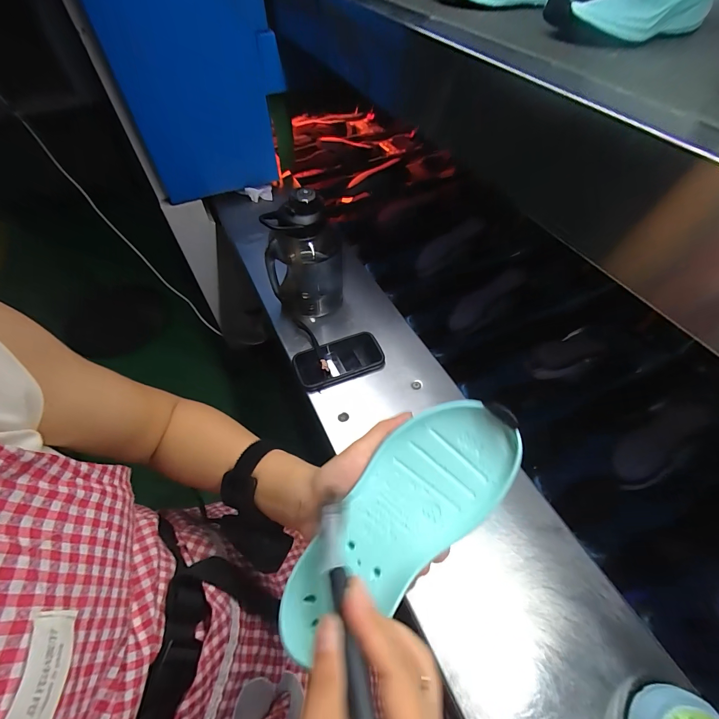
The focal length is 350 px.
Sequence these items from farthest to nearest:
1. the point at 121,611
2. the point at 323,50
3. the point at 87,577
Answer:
the point at 323,50, the point at 121,611, the point at 87,577

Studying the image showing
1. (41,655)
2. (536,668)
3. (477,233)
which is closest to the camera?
(41,655)

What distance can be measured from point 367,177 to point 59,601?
108.6cm

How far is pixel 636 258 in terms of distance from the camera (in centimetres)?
61.8

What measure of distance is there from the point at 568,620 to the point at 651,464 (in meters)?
0.283

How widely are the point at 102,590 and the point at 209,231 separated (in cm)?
102.1

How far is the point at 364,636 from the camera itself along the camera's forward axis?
17.2 cm

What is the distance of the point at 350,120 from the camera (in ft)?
4.502

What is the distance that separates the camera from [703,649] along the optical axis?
0.452 meters

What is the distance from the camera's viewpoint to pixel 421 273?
33.06 inches

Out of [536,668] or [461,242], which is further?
[461,242]

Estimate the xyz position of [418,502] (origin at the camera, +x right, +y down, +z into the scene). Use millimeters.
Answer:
(43, 104, 252)

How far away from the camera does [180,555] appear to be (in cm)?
33.3

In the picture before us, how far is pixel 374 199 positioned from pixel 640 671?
3.646 ft

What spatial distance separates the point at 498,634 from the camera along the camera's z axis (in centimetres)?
40.4

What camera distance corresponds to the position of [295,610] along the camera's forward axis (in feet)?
0.771

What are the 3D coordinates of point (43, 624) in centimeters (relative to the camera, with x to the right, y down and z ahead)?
(-14.9, 12.5, 16.3)

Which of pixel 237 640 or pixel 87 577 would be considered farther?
pixel 237 640

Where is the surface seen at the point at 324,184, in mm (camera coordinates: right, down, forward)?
(-114, -574, 1135)

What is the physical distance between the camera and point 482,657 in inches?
15.42

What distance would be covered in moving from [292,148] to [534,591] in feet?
5.016

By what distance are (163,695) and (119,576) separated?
11.2 centimetres

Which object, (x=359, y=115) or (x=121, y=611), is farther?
(x=359, y=115)
